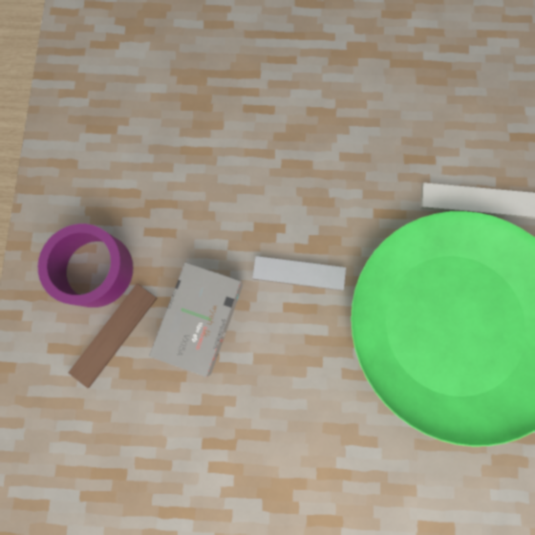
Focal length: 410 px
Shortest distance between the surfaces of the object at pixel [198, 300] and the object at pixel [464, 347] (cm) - 13.5 cm
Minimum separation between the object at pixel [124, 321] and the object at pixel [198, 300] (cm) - 2.6 cm
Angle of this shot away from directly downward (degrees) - 10°
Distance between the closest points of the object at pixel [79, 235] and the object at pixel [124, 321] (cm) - 0.7 cm
